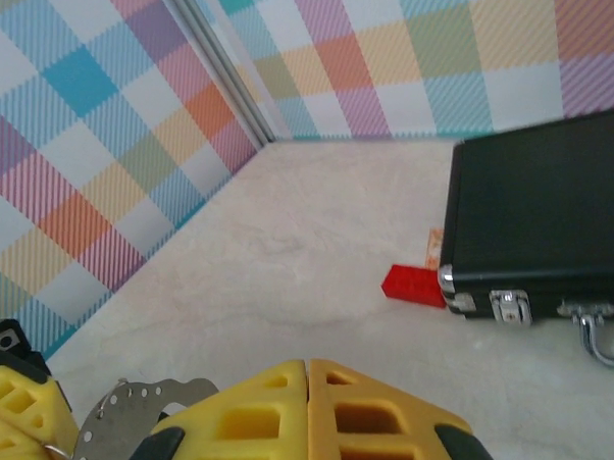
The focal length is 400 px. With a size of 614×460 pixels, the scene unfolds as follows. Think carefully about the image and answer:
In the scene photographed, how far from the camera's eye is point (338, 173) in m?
0.653

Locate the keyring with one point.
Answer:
[134,408]

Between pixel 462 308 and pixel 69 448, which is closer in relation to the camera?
pixel 69 448

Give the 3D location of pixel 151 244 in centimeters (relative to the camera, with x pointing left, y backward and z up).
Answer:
(31.2, -79.8, -2.9)

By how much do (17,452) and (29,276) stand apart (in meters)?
0.624

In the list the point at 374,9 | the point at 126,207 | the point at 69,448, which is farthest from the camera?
the point at 126,207

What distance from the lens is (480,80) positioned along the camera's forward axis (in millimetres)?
526

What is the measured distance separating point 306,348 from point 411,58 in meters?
0.421

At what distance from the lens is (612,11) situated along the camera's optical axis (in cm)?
39.7

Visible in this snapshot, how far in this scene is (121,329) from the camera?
1.999ft

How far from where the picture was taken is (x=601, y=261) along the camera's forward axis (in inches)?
10.80

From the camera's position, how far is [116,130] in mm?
722

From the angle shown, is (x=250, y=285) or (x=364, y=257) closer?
(x=364, y=257)

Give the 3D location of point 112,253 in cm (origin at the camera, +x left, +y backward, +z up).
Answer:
(36.7, -74.8, -4.4)

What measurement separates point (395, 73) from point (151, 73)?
0.454 metres

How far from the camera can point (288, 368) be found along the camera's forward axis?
8.5cm

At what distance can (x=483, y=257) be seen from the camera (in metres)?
0.321

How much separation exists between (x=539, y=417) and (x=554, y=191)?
0.179 m
